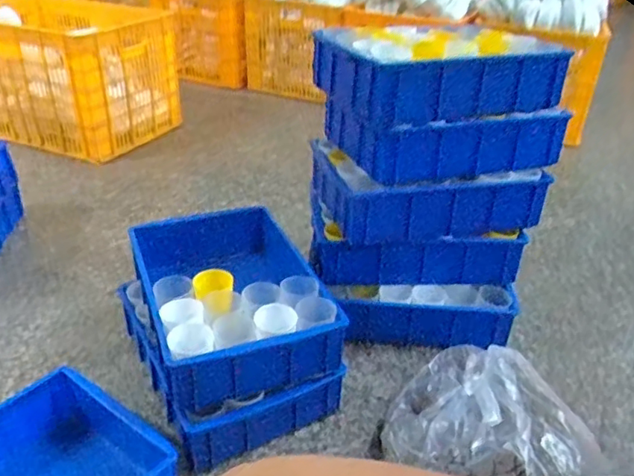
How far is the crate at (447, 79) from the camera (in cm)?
105.3
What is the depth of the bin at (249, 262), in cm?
93.3
